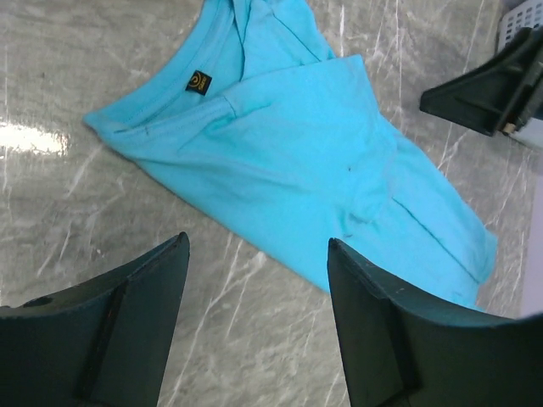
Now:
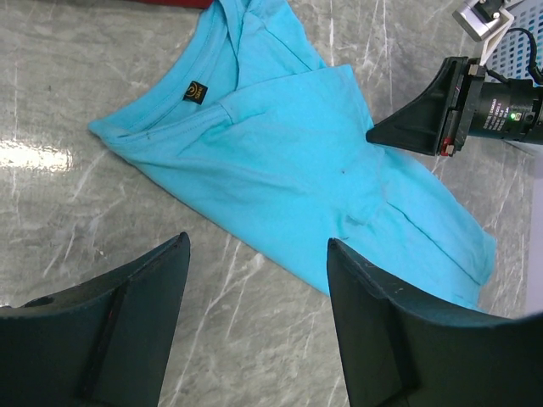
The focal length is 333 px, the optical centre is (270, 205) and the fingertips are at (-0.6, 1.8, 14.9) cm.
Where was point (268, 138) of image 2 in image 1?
[273, 132]
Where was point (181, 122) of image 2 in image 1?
[183, 115]
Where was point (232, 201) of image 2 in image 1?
[235, 199]
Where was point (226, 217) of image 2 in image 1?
[227, 215]
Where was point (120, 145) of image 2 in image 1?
[117, 141]
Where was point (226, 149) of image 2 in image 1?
[228, 145]
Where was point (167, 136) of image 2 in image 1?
[167, 130]
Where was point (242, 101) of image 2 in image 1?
[246, 93]
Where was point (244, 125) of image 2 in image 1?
[248, 119]
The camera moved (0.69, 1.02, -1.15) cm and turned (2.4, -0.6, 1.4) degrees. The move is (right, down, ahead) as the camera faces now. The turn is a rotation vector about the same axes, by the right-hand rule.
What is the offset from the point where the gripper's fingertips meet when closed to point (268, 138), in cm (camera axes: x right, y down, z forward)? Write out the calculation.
In image 1: (273, 132)
Lens distortion: small
With the camera's turn undone = (273, 132) rotated by (-2.4, 0.6, -1.4) degrees = (275, 146)
Disparity in y = 146 − 138 = 8 px, too small to triangulate
Estimated depth ≈ 32.1 cm
Right of the camera = (x − centre x) × depth / focal length = (268 − 270) × 32.1 / 333 = -0.2 cm
Down from the camera = (y − centre y) × depth / focal length = (138 − 205) × 32.1 / 333 = -6.5 cm
Offset = (right, down, depth) − fingertips = (-0.2, -6.5, 32.1) − (-0.6, 1.8, 14.9) = (0.4, -8.3, 17.2) cm
Between the fingers? no
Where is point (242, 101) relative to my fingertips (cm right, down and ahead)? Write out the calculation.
In image 1: (246, 93)
Lens distortion: small
With the camera's turn undone = (246, 93) rotated by (-2.4, 0.6, -1.4) degrees = (247, 109)
Disparity in y = 109 − 101 = 8 px, too small to triangulate
Estimated depth ≈ 30.2 cm
Right of the camera = (x − centre x) × depth / focal length = (242 − 270) × 30.2 / 333 = -2.5 cm
Down from the camera = (y − centre y) × depth / focal length = (101 − 205) × 30.2 / 333 = -9.4 cm
Offset = (right, down, depth) − fingertips = (-2.5, -9.4, 30.2) − (-0.6, 1.8, 14.9) = (-1.9, -11.2, 15.3) cm
Between the fingers? no
